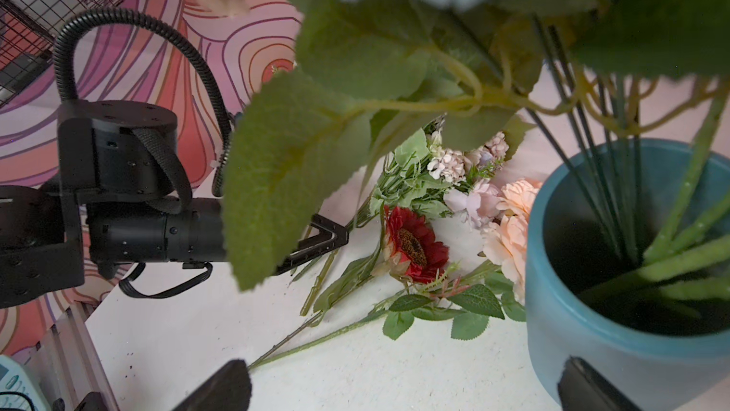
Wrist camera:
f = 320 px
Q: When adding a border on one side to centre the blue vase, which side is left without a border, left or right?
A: Left
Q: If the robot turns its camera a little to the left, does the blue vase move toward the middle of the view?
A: No
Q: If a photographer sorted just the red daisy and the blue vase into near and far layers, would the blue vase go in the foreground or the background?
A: The foreground
